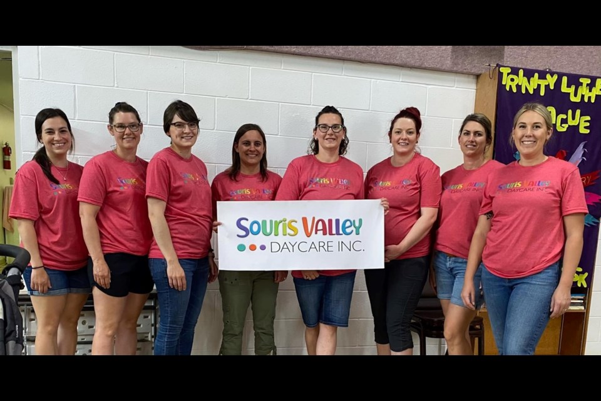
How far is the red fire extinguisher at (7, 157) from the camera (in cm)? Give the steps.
Opposite edges: (6, 142), (6, 169)
Actual size ≈ 31.6 cm
Size in pixels = 169 − 142 = 27 px
Focal length ≈ 390 px
Depth = focal length × actual size ÷ size in pixels = 390 × 31.6 ÷ 27 = 456.4 cm
